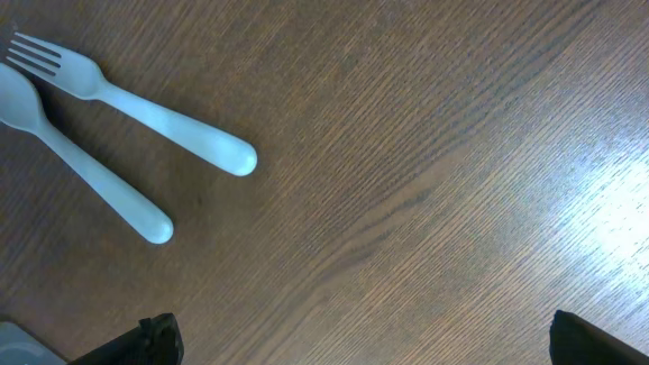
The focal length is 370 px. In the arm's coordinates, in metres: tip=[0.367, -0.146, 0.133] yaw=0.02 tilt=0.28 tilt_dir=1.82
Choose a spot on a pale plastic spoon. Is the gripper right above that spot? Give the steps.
Pale plastic spoon: pixel (20, 107)
Spot straight below the gripper: (372, 221)
Error right in the picture ≈ -0.223 m
Error up in the picture ≈ 0.071 m
Picture right, in the arm's axes = (cos(yaw), sin(yaw)) = (cos(0.02), sin(0.02)) = (1.000, 0.020)
Picture up, in the arm's axes = (-sin(yaw), cos(yaw)) = (-0.020, 1.000)
Move = error right × picture right + error up × picture up = -0.223 × (1.000, 0.020) + 0.071 × (-0.020, 1.000) = (-0.224, 0.067) m
New position = tip + move = (0.367, -0.146) + (-0.224, 0.067) = (0.143, -0.079) m
Distance to move = √((-0.224)² + 0.067²) = 0.234 m
Lined up (within 0.02 m)? 0.234 ≥ 0.02, so no
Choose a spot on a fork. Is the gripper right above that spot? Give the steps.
Fork: pixel (75, 76)
Spot straight below the gripper: (372, 221)
Error right in the picture ≈ -0.184 m
Error up in the picture ≈ 0.090 m
Picture right, in the arm's axes = (cos(yaw), sin(yaw)) = (cos(0.02), sin(0.02)) = (1.000, 0.020)
Picture up, in the arm's axes = (-sin(yaw), cos(yaw)) = (-0.020, 1.000)
Move = error right × picture right + error up × picture up = -0.184 × (1.000, 0.020) + 0.090 × (-0.020, 1.000) = (-0.186, 0.086) m
New position = tip + move = (0.367, -0.146) + (-0.186, 0.086) = (0.181, -0.060) m
Distance to move = √((-0.186)² + 0.086²) = 0.205 m
Lined up (within 0.02 m)? 0.205 ≥ 0.02, so no
